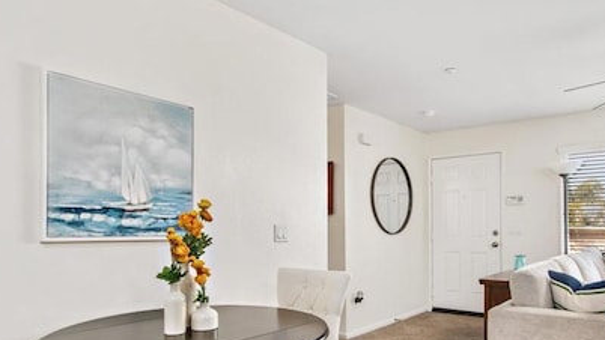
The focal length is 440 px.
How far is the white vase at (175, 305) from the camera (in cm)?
164.5
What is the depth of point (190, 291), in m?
1.808
